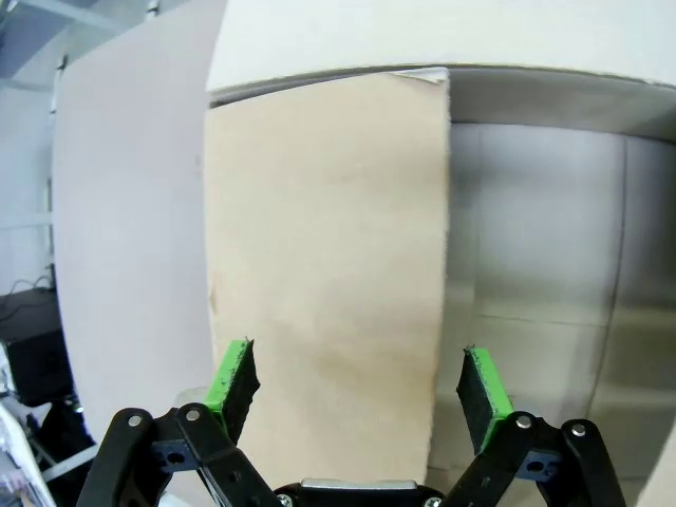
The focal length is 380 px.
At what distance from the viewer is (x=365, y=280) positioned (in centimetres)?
15.3

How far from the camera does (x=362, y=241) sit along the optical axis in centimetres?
15.1

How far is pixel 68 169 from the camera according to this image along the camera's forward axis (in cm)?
40.9

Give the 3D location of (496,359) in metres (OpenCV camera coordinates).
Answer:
(0.105, 0.067, 0.234)

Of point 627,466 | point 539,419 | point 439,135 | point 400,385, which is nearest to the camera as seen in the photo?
point 539,419

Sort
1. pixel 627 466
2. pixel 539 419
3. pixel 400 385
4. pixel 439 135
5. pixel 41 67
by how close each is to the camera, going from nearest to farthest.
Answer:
pixel 539 419 < pixel 439 135 < pixel 400 385 < pixel 627 466 < pixel 41 67

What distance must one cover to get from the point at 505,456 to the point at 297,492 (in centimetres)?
5.2

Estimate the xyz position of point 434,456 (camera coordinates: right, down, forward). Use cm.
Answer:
(7.3, 15.1, 25.9)

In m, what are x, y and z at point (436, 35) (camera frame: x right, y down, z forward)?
(0.038, -0.086, 0.127)

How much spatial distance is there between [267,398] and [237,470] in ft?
0.367

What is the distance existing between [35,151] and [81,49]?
2.572 ft

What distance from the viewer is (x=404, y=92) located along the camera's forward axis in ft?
0.432

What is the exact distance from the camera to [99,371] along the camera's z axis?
0.435 m

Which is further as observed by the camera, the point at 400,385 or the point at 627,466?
the point at 627,466

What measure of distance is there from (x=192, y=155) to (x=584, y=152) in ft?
0.996

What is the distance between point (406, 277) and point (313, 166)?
0.192 feet

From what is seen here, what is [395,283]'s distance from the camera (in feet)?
0.482

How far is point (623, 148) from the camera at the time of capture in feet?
0.600

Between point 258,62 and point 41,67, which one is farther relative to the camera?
point 41,67

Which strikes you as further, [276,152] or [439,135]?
[276,152]

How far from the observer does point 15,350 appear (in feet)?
3.360

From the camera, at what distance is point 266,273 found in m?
0.172

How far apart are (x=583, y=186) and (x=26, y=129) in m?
3.015
